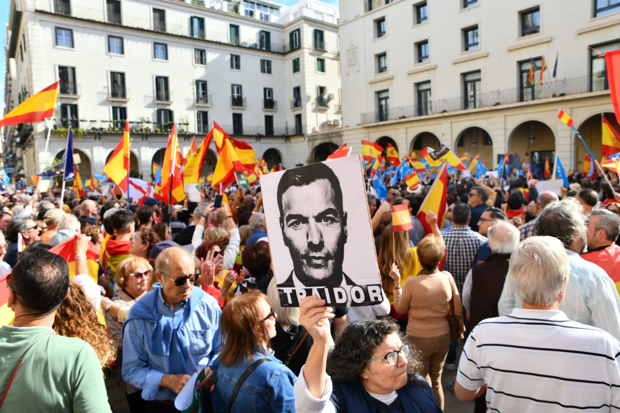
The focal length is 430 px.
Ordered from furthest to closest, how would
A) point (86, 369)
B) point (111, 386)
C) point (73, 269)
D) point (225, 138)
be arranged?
point (225, 138)
point (111, 386)
point (73, 269)
point (86, 369)

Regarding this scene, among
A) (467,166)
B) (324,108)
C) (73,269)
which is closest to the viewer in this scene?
(73,269)

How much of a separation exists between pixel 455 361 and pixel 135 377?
354 cm

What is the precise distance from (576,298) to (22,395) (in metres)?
2.73

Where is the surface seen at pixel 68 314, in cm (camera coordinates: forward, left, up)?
(222, 124, -55)

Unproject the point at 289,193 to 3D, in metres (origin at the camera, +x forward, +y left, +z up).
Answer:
(1.83, 0.09, 0.06)

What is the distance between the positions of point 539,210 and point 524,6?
20607mm

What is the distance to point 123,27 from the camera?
29797 mm

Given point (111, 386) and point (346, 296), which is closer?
point (346, 296)

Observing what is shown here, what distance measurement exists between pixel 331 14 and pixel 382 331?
147ft

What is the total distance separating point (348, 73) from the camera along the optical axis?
101ft

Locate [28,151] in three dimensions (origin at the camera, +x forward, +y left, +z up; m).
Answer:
(32.62, 21.12, 4.12)

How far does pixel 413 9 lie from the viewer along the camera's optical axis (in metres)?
26.9

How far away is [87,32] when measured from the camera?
93.5ft

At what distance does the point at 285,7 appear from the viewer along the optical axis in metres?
42.5

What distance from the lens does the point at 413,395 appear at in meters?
1.97

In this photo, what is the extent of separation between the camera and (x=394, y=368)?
194cm

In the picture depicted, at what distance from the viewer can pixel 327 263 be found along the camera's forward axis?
1.75 m

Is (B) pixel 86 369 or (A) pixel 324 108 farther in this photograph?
(A) pixel 324 108

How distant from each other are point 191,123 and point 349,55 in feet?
41.9

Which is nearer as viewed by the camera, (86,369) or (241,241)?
(86,369)

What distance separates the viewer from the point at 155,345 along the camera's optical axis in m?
2.53

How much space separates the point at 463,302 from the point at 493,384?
1.83 meters
